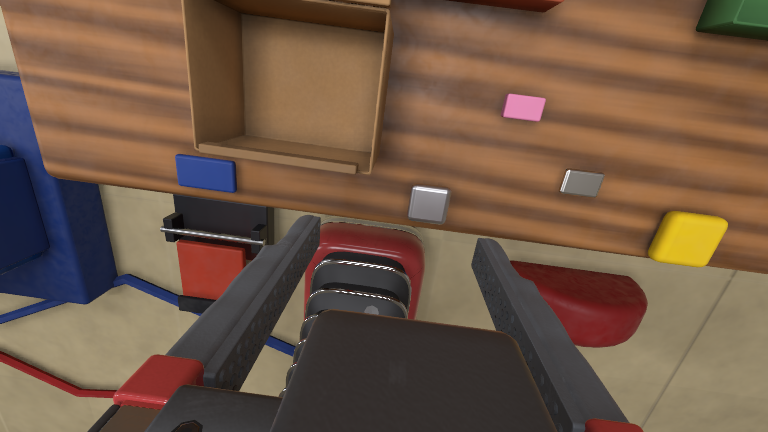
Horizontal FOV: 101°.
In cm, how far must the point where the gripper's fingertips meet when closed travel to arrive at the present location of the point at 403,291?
96.7

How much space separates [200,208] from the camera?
4.155 feet

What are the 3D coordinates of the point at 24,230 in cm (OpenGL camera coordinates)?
(-129.5, -5.2, -115.2)

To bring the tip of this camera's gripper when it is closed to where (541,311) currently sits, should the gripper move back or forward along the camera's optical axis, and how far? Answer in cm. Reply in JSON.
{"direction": "back", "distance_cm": 5.9}

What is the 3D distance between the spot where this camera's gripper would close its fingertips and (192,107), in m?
0.302

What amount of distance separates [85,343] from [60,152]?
1764 millimetres

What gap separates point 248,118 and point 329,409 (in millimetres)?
489

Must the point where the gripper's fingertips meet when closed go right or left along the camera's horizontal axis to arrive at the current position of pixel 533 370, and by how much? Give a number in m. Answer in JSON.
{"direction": "right", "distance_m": 0.036}

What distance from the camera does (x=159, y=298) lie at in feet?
4.880

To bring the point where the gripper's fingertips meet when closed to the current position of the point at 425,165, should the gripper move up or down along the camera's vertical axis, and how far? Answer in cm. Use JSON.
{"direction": "up", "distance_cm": 8.7}

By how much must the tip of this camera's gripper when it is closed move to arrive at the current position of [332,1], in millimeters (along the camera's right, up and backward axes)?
(-55, 213, -130)

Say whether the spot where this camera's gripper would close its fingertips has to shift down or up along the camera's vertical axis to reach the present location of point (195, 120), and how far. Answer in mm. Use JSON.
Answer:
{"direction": "up", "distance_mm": 117}

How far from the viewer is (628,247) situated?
494mm

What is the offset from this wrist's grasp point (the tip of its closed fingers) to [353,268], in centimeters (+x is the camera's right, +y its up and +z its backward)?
(-11.1, -16.6, -92.5)

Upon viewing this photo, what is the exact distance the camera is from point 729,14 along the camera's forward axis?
0.347 meters

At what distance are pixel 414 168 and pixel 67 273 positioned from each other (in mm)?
1594

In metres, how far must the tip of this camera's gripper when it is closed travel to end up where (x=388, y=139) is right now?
0.314

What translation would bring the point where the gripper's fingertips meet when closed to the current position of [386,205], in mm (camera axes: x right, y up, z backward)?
(-3, 29, -326)

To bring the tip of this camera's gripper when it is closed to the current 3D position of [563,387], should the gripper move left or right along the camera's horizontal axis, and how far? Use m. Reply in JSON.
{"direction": "right", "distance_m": 0.039}

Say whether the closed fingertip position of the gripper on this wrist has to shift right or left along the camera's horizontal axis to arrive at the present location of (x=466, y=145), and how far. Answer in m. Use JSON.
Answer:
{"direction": "right", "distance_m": 0.110}
